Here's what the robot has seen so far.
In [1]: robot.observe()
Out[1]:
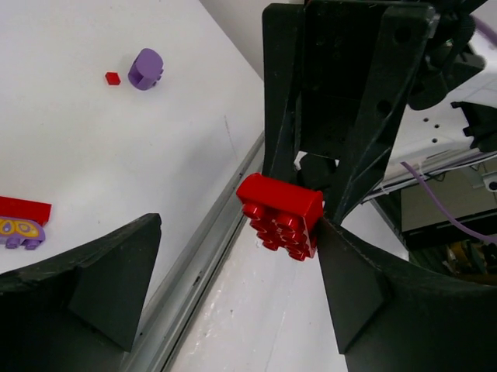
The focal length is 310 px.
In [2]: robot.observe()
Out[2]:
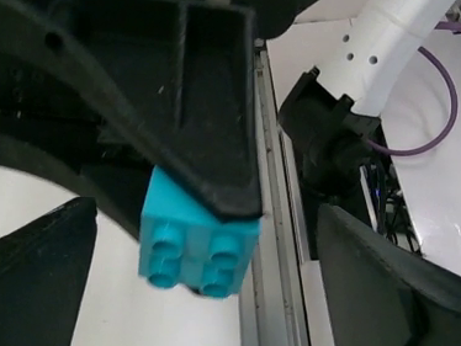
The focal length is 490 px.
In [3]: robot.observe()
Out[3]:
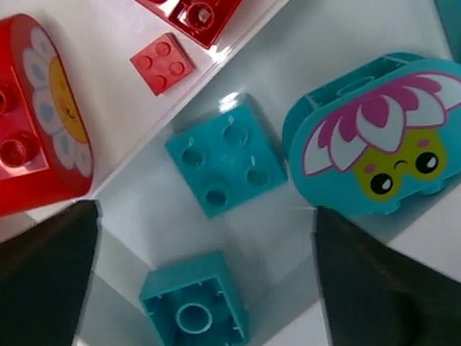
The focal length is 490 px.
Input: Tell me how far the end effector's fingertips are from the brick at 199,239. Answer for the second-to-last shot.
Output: Measured at the fingertips, my distance to the brick at 199,239 is 0.020 m.
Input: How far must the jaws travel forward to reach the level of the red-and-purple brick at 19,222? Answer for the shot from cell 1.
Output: Along where the gripper points, the separation between its tips and the red-and-purple brick at 19,222 is 0.072 m.
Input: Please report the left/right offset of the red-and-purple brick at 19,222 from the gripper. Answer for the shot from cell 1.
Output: For the fingers to line up with the red-and-purple brick at 19,222, the hand should shift 0.211 m to the left.
